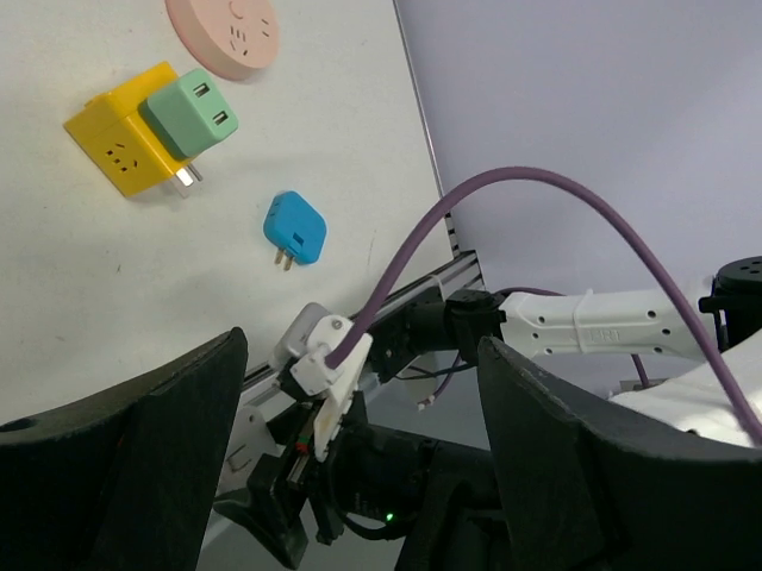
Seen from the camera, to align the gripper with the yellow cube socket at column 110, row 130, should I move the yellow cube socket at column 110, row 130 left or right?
right

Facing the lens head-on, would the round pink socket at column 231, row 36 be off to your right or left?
right

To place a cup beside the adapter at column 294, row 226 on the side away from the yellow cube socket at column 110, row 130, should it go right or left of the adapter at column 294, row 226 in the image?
right

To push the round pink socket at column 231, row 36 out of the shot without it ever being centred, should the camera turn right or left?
right

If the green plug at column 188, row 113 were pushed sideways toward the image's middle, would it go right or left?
right

